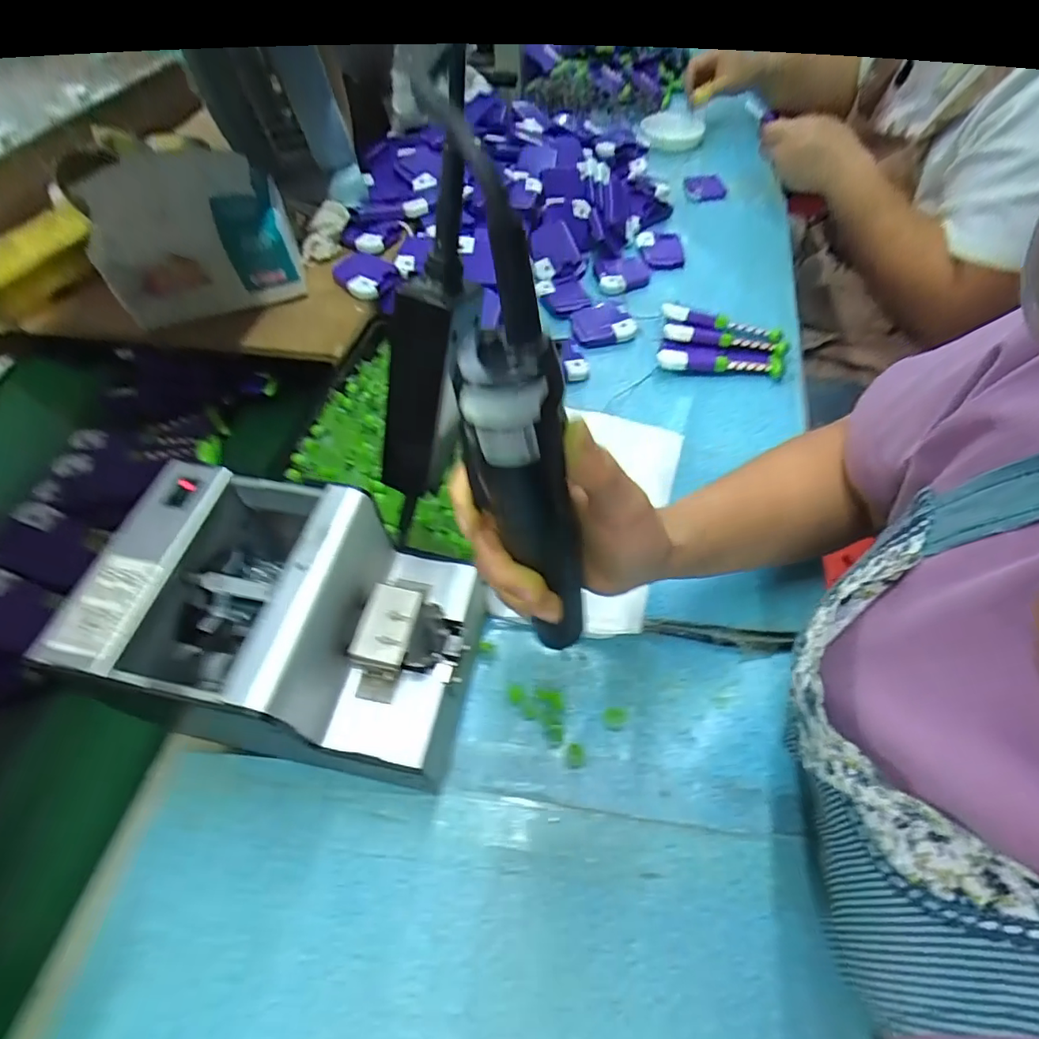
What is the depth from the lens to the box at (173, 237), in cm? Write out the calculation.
Opposite edges: (87, 255), (283, 205)
Physical size across the line of sight ≈ 19.5 cm
Size in the image = sqrt((283 - 87)^2 + (255 - 205)^2) = 202 px
Focal length ≈ 550 px
Distance from the camera = focal length * physical size / size in the image = 550 * 19.5 / 202 = 53.1 cm
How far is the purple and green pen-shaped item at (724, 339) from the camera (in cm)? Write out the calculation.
Opposite edges: (662, 331), (787, 349)
Physical size across the line of sight ≈ 12.9 cm
Size in the image = sqrt((787 - 662)^2 + (349 - 331)^2) = 126 px
Distance from the camera = focal length * physical size / size in the image = 550 * 12.9 / 126 = 56.3 cm
